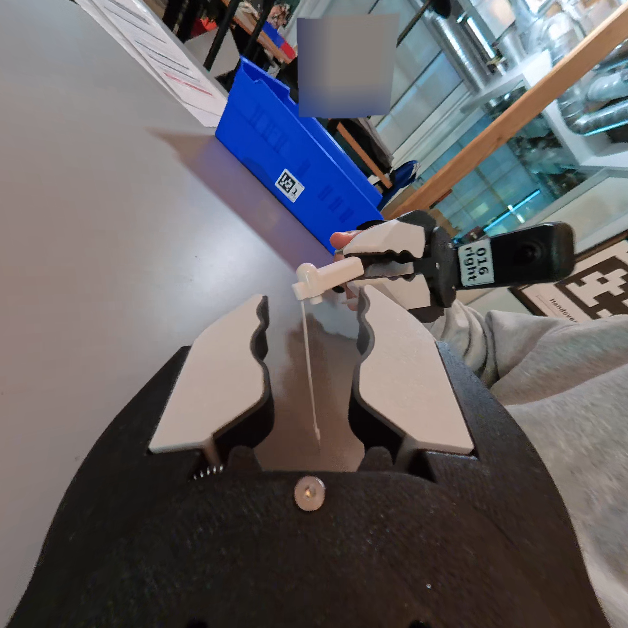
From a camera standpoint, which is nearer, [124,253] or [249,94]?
[124,253]

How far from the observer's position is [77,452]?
112 millimetres

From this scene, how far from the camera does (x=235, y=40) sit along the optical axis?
244.4 centimetres

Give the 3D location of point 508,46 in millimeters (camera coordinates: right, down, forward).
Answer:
(2671, -3677, 3619)

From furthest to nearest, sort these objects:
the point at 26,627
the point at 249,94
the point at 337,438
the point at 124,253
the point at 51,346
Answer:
the point at 249,94
the point at 337,438
the point at 124,253
the point at 51,346
the point at 26,627

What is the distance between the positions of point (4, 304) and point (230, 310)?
0.122 m

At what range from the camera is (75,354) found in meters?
0.130

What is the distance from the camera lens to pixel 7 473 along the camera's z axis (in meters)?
0.096

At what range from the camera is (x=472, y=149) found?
230.7 cm

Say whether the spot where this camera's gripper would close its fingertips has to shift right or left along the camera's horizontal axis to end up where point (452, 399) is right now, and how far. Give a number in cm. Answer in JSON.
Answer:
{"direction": "right", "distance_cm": 4.0}

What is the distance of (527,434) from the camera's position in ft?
0.834

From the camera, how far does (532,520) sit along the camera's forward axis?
0.050 meters

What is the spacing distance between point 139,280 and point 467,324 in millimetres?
395

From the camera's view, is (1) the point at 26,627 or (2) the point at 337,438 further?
(2) the point at 337,438

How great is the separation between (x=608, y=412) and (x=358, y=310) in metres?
0.266

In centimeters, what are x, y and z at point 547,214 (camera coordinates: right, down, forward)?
(277.4, -118.0, 313.2)

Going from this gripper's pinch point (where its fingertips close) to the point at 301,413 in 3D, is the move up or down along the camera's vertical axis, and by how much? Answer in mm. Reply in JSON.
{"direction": "down", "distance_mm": 88}

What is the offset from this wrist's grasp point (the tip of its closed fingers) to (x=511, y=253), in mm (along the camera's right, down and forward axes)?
(162, -40, 69)

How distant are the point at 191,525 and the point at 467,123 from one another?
661.4 centimetres

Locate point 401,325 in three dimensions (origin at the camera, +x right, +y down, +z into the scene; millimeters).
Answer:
(33, 4, 101)

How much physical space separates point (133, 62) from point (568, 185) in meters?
5.518

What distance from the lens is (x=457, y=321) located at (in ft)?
1.220

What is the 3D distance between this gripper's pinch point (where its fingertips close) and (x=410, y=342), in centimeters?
6.5

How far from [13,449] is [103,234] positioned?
133 mm

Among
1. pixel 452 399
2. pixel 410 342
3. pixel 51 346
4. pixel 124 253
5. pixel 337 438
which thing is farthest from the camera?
pixel 337 438

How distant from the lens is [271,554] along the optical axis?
0.140 feet
